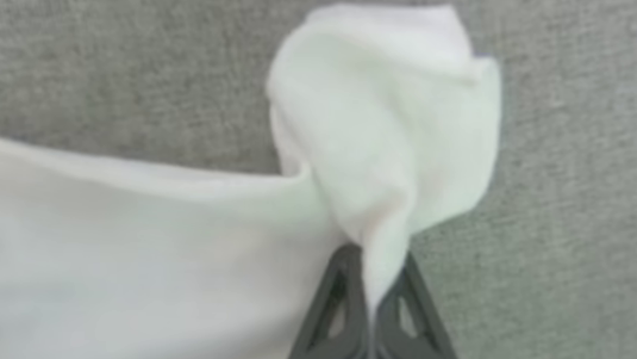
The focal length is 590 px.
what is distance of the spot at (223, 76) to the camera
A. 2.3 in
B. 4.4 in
B
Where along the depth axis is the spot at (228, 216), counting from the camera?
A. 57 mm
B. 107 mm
B
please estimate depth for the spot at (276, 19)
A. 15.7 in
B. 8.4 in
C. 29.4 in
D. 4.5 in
D
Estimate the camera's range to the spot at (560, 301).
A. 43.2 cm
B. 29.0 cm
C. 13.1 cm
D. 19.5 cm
C
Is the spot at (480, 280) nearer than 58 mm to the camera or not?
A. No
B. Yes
A
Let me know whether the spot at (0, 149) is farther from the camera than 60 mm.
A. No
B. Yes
B
